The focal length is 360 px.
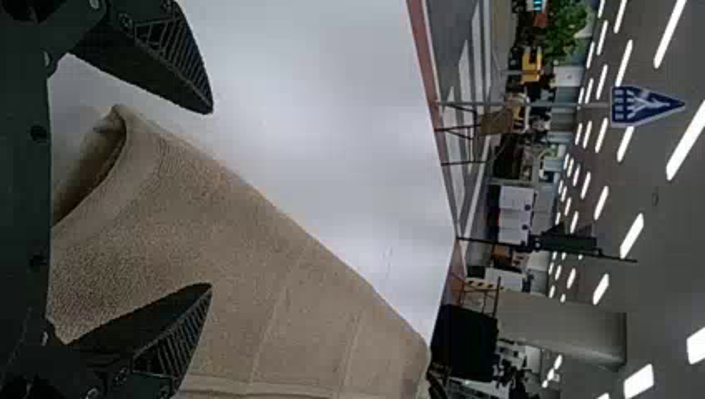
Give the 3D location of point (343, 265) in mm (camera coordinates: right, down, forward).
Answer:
(-11, 80, 427)

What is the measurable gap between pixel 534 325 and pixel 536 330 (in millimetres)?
84

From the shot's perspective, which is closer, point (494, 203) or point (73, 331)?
point (73, 331)

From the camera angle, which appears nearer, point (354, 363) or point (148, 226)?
point (148, 226)

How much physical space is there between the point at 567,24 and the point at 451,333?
7.34 metres

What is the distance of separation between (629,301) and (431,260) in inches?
256.05

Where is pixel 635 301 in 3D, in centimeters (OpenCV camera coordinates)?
(428.6, 157.2, 539.1)

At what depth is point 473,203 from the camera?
21.738 feet

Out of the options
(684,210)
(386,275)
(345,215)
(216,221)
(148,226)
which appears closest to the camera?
(148,226)

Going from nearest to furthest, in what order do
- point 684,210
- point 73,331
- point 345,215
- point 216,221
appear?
point 73,331 < point 216,221 < point 345,215 < point 684,210

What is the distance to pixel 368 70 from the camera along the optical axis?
44.7cm

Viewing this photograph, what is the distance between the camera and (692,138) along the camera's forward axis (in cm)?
424.8

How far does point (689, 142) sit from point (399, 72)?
217.31 inches

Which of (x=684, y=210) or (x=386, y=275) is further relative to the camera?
(x=684, y=210)

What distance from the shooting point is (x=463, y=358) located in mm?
4621

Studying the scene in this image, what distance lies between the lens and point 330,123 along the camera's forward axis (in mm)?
381

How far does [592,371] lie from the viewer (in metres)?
6.38

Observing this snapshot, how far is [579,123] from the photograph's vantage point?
789.0 centimetres

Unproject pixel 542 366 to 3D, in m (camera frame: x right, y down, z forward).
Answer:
(4.160, 3.694, 7.808)

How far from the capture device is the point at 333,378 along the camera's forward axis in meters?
0.45

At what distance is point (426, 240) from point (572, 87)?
9296mm

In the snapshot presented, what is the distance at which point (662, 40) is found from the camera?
5.49 meters

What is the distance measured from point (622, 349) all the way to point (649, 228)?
2.00 meters
